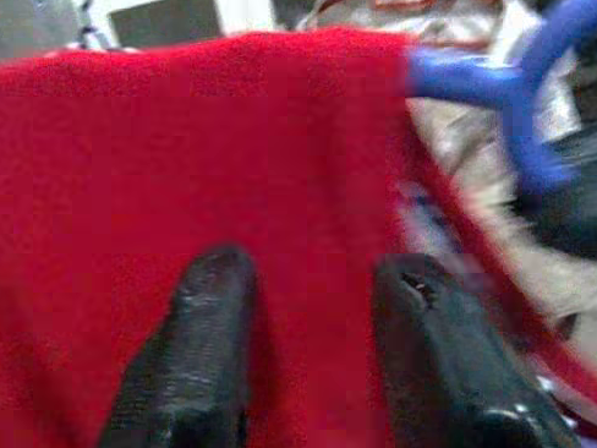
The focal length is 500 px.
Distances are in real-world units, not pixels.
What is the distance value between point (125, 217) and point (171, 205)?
1.1 cm

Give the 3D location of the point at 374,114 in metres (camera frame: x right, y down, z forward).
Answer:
(0.015, -0.021, 0.100)

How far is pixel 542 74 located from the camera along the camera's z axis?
0.090 m

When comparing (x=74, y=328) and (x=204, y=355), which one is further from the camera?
(x=74, y=328)

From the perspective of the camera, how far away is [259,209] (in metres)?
0.109

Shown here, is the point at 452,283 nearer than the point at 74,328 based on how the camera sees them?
Yes

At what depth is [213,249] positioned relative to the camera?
0.323ft

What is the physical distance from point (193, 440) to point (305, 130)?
2.56 inches

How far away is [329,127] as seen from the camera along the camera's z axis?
10.2cm

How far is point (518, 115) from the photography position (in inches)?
3.61

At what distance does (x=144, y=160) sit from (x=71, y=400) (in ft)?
0.198

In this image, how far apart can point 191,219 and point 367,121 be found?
4.2 cm

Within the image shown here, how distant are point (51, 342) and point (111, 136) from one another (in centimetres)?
5.0

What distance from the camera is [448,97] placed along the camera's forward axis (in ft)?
0.312

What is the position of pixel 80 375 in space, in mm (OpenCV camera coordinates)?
(-51, 36, 114)

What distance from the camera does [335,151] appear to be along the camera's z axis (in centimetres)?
10.4

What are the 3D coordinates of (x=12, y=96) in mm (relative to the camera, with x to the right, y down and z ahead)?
(-57, -26, 98)

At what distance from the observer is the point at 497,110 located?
9.3 centimetres

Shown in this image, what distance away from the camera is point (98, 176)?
4.12 inches

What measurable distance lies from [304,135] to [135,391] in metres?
0.061

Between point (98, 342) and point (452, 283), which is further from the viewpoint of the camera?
point (98, 342)
